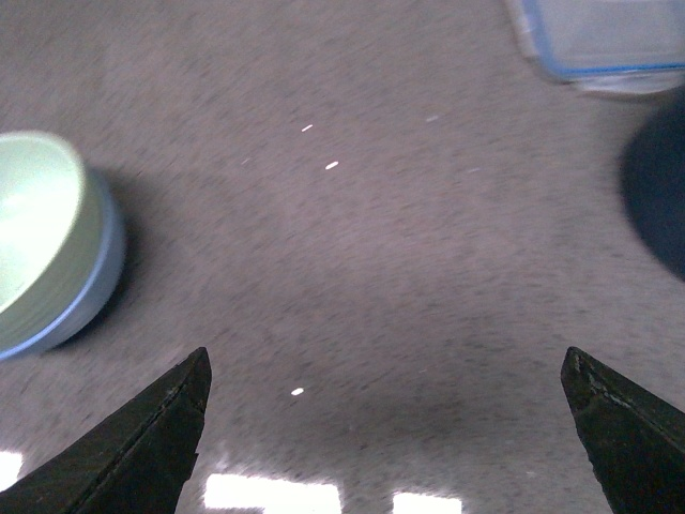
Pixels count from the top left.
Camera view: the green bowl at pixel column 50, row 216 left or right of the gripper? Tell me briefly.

I'm going with left.

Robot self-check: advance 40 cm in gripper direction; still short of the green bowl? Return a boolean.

false

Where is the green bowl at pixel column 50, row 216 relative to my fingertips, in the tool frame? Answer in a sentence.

It's 19.6 cm to the left, 4.1 cm down and 17.3 cm forward in the gripper's frame.

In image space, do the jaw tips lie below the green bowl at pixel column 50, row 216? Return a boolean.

True.

